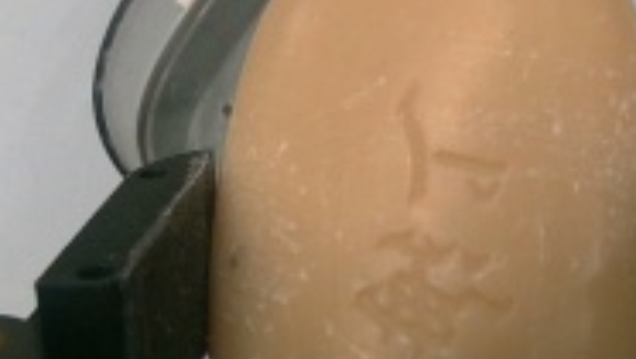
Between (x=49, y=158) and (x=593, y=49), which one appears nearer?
(x=593, y=49)

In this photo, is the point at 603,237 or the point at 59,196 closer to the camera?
the point at 603,237

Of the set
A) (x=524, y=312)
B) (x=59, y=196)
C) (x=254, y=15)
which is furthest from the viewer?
(x=59, y=196)

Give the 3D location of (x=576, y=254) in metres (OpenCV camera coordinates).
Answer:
(0.028, 0.008, 0.079)

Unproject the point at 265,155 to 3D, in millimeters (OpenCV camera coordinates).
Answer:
(-6, -3, 89)

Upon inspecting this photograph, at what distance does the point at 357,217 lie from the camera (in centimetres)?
8.1

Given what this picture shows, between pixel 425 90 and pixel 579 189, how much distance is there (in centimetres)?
2.1

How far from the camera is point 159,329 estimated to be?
8.1cm

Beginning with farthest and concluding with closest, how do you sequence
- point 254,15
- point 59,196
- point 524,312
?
point 59,196 > point 254,15 > point 524,312

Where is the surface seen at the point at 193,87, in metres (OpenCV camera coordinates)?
(-0.031, -0.023, 0.191)

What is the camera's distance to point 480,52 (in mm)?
84

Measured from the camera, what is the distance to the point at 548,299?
0.08 m

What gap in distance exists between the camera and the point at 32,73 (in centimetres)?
24.0

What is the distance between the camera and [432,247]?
3.05 inches

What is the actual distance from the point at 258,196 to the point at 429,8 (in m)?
0.03

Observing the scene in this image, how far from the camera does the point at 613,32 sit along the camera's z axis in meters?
0.09

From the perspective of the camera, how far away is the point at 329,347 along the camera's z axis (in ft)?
0.26

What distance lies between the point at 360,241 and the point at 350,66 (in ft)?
0.07

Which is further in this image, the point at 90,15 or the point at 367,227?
the point at 90,15

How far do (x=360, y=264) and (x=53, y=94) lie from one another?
0.18m

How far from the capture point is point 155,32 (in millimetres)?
186
